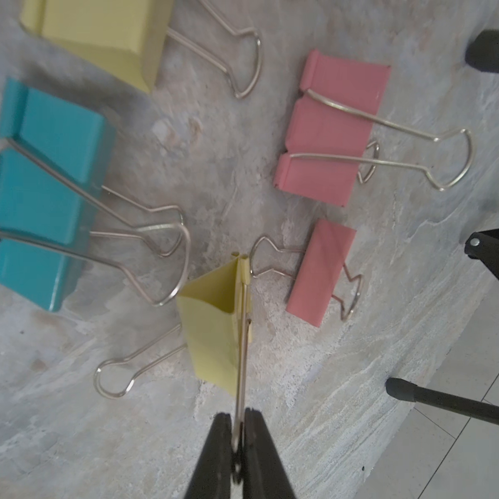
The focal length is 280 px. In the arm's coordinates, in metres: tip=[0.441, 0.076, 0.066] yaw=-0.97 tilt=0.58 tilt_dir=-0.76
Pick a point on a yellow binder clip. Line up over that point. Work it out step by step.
Yellow binder clip: pixel (114, 33)
Spot straight below the gripper: (184, 347)
Error right in the picture ≈ -0.022 m
Error up in the picture ≈ 0.104 m
Picture right, in the arm's axes = (cos(yaw), sin(yaw)) = (cos(-0.97), sin(-0.97)) = (0.565, -0.825)
Picture up, in the arm's axes = (-sin(yaw), cos(yaw)) = (0.825, 0.565)
Move = error right · picture right + error up · picture up = -0.022 · (0.565, -0.825) + 0.104 · (0.825, 0.565) = (0.073, 0.077) m
New position = tip + move = (0.441, 0.076) + (0.073, 0.077) = (0.514, 0.153) m
Length of the move = √(0.073² + 0.077²) = 0.106 m
Lined up already (within 0.02 m)? 0.106 ≥ 0.02, so no
